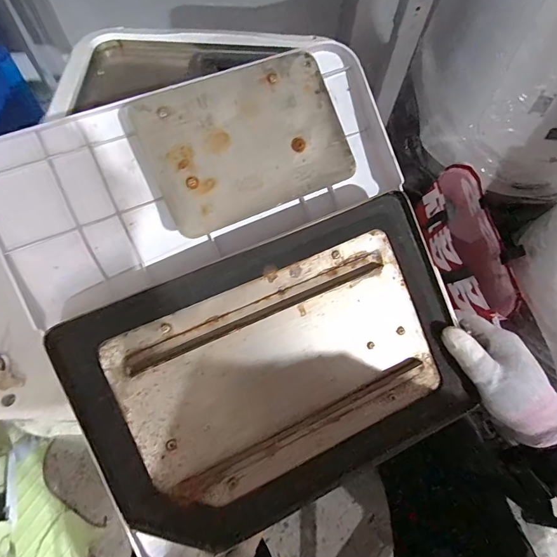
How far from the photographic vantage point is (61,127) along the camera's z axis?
0.956ft

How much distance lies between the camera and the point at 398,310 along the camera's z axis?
13.50 inches

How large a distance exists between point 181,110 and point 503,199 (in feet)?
3.158

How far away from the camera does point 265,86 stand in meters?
0.298

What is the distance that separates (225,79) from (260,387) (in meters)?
0.245

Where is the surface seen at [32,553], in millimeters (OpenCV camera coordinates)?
(-482, 537, 817)

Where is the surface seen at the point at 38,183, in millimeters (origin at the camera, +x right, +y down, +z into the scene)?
(-178, -72, 291)

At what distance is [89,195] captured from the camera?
29.8 centimetres

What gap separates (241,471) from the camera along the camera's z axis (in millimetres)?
323

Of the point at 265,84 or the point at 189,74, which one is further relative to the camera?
the point at 189,74

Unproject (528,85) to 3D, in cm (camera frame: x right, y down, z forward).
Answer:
(52.1, -40.4, 76.1)

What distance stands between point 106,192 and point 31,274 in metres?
0.082

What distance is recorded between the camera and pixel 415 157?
1053mm

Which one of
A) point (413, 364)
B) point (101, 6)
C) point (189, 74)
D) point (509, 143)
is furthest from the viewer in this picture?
point (101, 6)

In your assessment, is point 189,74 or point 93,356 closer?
point 93,356

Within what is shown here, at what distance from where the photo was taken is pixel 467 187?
87.1 centimetres

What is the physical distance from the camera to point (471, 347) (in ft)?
1.078

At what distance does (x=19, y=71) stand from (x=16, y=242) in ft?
3.944

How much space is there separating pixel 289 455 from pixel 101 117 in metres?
0.308

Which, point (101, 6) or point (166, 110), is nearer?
point (166, 110)

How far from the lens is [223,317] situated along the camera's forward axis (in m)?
0.315

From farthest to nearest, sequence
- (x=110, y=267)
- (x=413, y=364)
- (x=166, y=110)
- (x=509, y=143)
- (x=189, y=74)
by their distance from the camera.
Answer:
(x=509, y=143) > (x=189, y=74) > (x=413, y=364) > (x=110, y=267) > (x=166, y=110)

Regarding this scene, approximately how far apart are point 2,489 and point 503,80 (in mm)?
1338
